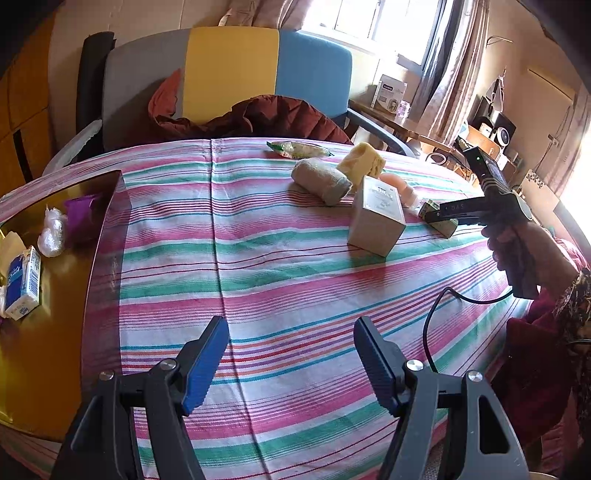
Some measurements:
Tell me how far into the scene the spot at (331, 198) sits, measured from the camera. Report lengths in millimetres. Just the number. -> 282
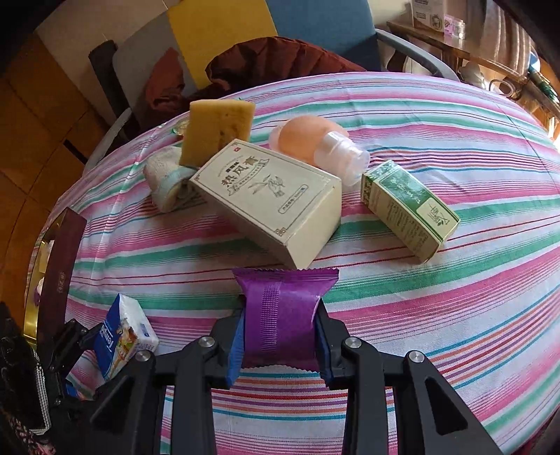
Tell me how far into the scene the spot at (254, 65) sits, measured from the camera. Report lengths in millimetres. Just the number. -> 370
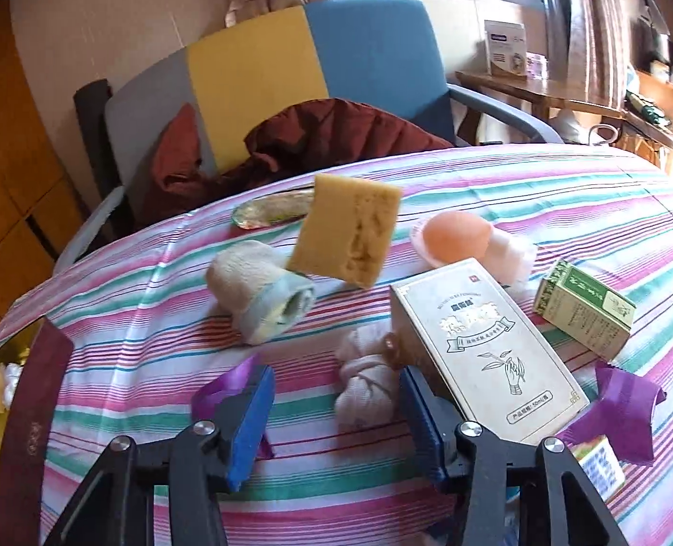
Tell me how far into the scene the spot at (477, 197) sits, measured from the camera. Report lengths in millimetres. Just the number. -> 273
